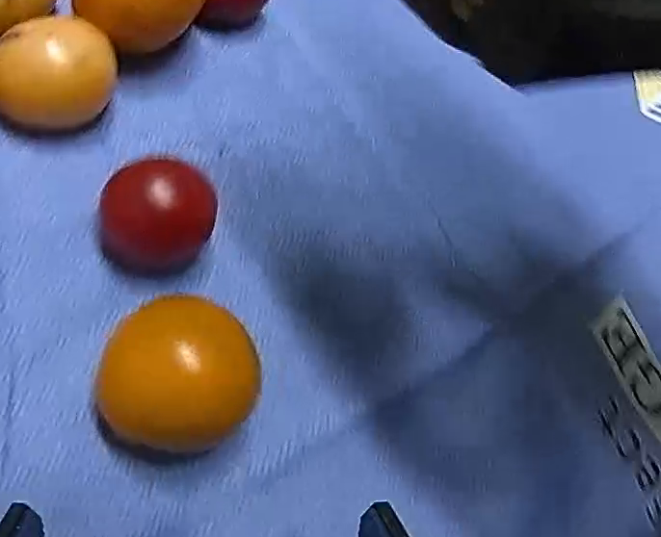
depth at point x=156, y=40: 17.7 centimetres
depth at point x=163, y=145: 18.1 centimetres
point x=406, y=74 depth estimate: 24.5 centimetres
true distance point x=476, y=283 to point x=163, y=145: 11.8 centimetres
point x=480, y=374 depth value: 19.6 centimetres
